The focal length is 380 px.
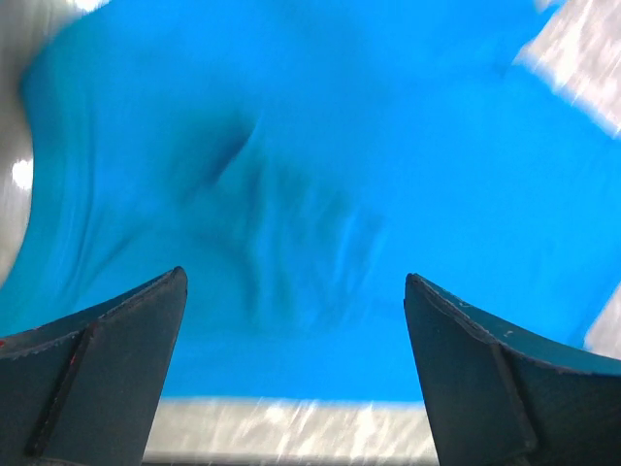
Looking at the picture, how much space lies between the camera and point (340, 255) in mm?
299

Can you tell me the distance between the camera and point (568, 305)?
46.1cm

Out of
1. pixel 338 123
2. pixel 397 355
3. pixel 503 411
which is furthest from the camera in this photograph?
pixel 397 355

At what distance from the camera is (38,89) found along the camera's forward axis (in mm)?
189

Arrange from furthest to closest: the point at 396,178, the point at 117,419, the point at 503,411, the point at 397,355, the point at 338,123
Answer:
the point at 397,355 → the point at 396,178 → the point at 338,123 → the point at 117,419 → the point at 503,411

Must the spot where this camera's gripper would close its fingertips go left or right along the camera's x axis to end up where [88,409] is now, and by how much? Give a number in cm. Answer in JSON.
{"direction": "left", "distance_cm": 4.4}

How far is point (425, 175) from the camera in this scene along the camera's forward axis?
0.994 ft

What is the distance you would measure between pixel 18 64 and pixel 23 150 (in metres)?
0.042

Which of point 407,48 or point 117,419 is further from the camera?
point 407,48

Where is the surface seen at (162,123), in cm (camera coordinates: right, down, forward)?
(-8.4, -6.4, 21.5)

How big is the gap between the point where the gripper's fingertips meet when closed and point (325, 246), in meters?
0.142

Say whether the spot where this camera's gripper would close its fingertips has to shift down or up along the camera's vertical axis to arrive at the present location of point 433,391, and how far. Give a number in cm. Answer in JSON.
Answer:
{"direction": "down", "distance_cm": 2.9}

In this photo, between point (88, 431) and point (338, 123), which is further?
point (338, 123)

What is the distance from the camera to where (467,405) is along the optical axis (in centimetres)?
9.0

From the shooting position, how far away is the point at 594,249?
0.441 meters

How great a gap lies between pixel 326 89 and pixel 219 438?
29.0cm

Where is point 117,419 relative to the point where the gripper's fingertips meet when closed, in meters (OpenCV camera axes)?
(-0.044, 0.030, -0.051)

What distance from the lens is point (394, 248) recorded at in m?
0.318

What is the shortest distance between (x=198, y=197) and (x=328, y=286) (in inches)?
4.96

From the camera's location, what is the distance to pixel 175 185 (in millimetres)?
231

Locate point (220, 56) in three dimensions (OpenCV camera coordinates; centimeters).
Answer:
(-5.0, -10.2, 21.5)

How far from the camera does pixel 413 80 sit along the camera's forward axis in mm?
269

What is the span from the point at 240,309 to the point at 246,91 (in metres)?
0.151

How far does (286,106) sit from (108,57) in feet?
0.333

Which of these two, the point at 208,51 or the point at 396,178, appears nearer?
the point at 208,51

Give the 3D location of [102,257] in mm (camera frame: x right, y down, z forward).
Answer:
(-125, 13, 229)

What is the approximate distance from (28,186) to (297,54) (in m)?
0.169
